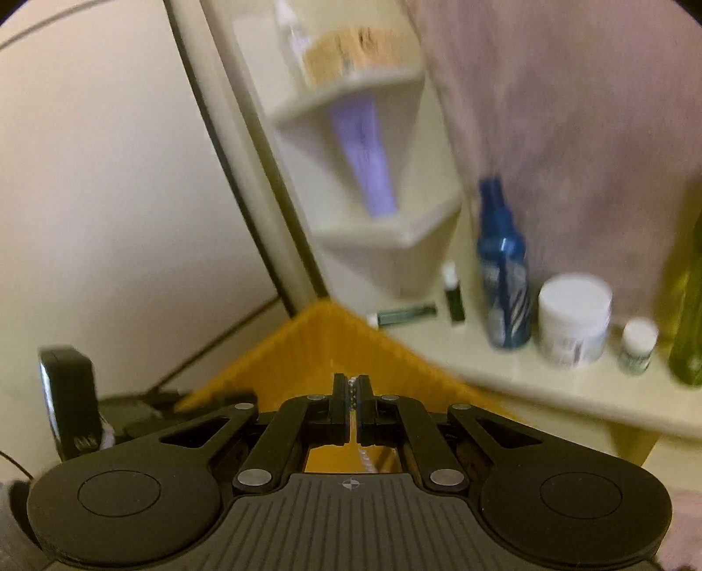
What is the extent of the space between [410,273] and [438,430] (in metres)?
0.356

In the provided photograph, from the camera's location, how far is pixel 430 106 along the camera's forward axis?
28.3 cm

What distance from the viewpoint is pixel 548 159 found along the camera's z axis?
21.9 cm

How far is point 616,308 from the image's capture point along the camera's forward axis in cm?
23.5

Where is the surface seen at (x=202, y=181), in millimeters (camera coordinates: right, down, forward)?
(-239, -196, 481)

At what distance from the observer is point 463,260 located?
13.73 inches

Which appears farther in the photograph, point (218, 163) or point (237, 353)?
point (237, 353)

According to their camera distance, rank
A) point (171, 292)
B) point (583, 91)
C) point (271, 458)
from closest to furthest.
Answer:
point (271, 458)
point (583, 91)
point (171, 292)

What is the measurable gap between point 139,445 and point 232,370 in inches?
10.98

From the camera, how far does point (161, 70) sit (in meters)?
0.385

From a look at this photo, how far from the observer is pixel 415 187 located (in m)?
0.348

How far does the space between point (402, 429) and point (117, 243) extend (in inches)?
19.89

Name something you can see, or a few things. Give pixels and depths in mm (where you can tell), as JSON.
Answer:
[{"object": "lit screen", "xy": [48, 396]}, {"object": "orange tray", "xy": [324, 337], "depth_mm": 400}, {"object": "blue spray bottle", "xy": [503, 280], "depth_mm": 264}]

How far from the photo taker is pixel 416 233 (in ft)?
0.909

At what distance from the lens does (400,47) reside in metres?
0.247

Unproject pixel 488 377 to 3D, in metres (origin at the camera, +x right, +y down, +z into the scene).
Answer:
(0.133, 0.072, 0.288)

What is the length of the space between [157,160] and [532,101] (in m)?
0.505

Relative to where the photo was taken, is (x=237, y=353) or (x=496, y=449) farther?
(x=237, y=353)
